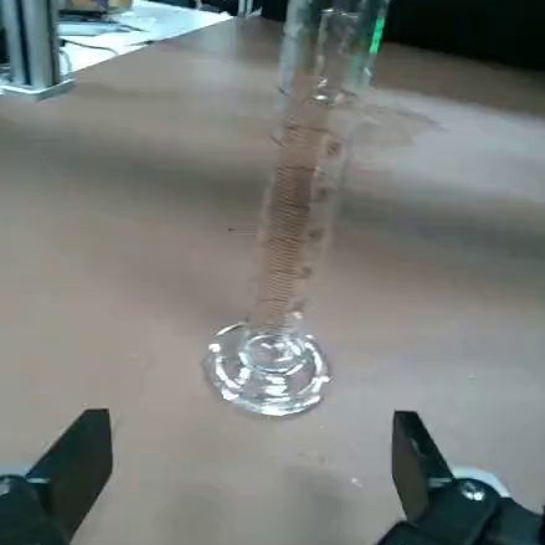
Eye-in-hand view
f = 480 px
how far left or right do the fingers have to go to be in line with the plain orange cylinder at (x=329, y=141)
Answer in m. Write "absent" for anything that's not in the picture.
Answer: absent
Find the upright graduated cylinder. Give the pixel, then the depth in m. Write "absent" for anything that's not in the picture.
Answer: (x=291, y=230), 0.185 m
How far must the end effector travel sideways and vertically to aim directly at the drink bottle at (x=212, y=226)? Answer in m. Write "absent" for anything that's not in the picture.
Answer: absent
